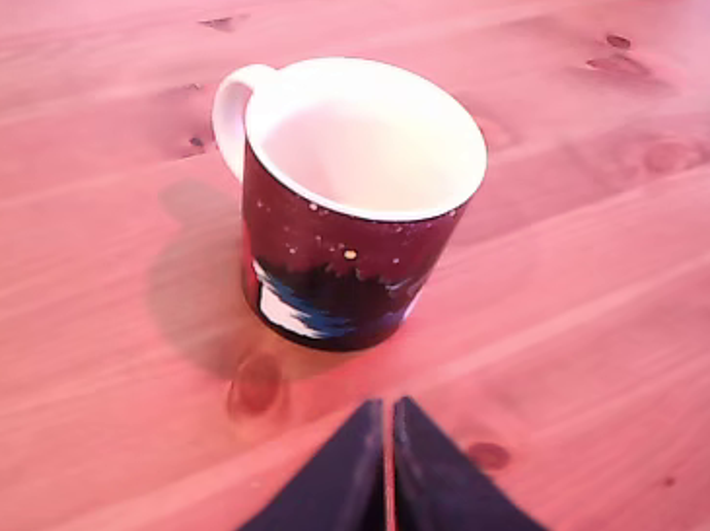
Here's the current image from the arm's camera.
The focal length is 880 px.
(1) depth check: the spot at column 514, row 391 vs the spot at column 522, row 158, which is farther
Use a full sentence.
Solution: Checking the spot at column 514, row 391 against the spot at column 522, row 158, the farther from the camera turns out to be the spot at column 522, row 158.
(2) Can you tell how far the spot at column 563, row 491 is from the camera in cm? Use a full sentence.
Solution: Relative to the camera, the spot at column 563, row 491 sits at a depth of 30.9cm.
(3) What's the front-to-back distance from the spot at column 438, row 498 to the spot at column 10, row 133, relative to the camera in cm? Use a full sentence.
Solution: Relative to the camera, the spot at column 10, row 133 is deeper than the spot at column 438, row 498 by 27.5cm.
